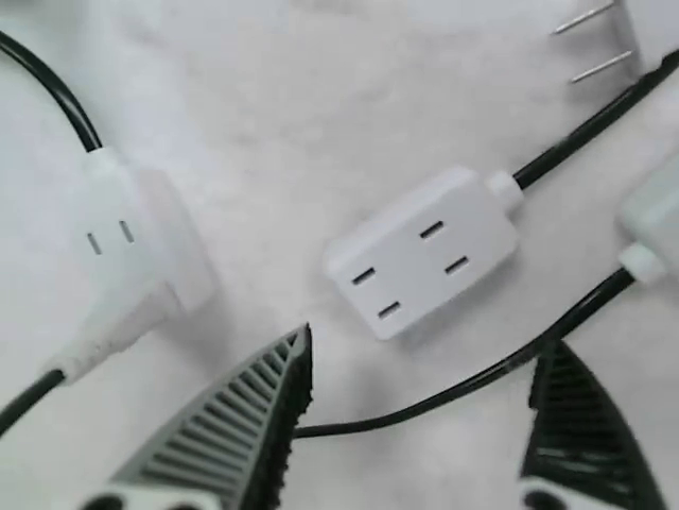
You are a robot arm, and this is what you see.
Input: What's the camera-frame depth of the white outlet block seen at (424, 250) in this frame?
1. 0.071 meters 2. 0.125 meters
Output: 2. 0.125 meters
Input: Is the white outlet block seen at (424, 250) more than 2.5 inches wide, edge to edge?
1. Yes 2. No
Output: 2. No
